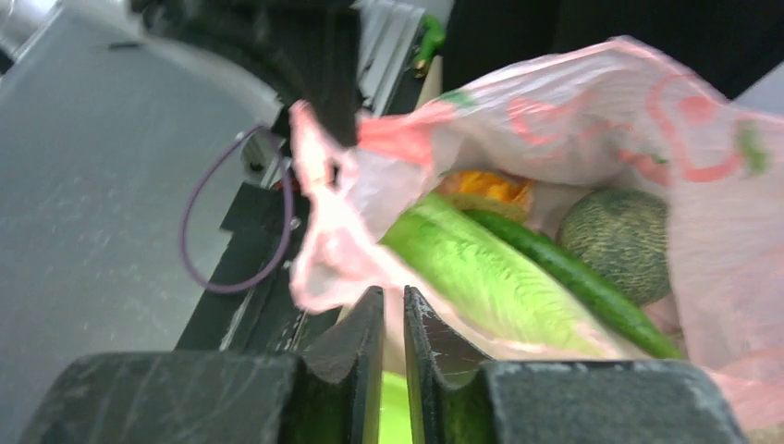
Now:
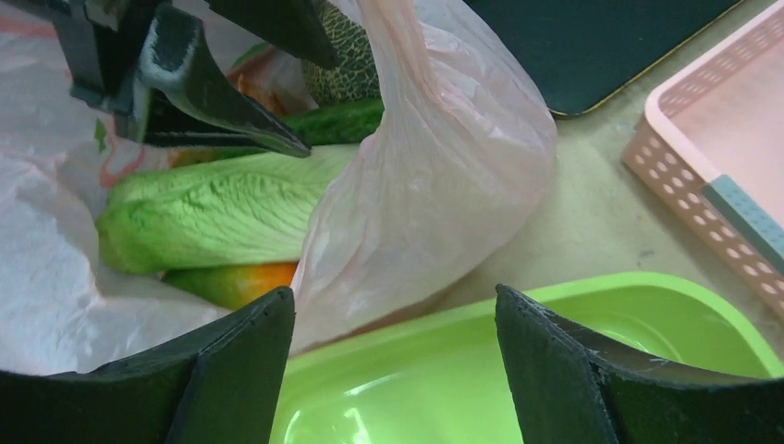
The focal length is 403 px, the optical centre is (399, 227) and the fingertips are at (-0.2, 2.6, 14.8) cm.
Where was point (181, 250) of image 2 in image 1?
[426, 268]
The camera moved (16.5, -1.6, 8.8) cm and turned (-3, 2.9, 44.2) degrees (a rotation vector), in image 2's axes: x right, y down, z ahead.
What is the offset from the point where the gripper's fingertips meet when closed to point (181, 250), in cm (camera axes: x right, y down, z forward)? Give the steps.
In image 1: (426, 268)
Lens distortion: small
With the camera's turn undone = (426, 268) rotated by (3, -2.9, -44.2) degrees = (421, 226)
Shift in x = 421 - 181 = 240 px
Pixels from centre = 421 - 399 = 22 px
Depth = (focal length * move right - pixels from centre * move ahead) / shift = (403 * 16.5 - 22 * 8.8) / 240 = (6649.5 - 193.6) / 240 = 6455.9 / 240 = 26.9 cm
Right of the camera: about -14.7 cm
Down from the camera: about 1.5 cm
Offset = (right, down, depth) - fingertips = (-14.7, 1.5, 26.9) - (-0.2, 2.6, 14.8) = (-14.5, -1.1, 12.1) cm
Would the fingertips close on that exact spot? no
